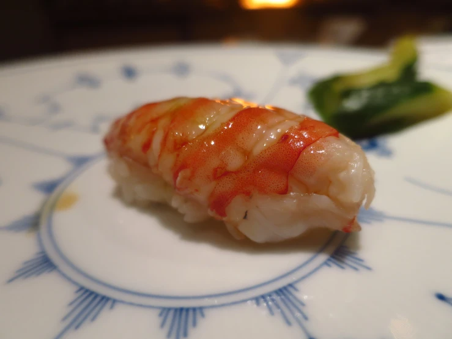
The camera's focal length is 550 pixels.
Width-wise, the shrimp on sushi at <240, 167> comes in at 29 mm.
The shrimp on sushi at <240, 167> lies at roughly 120 mm from the camera.
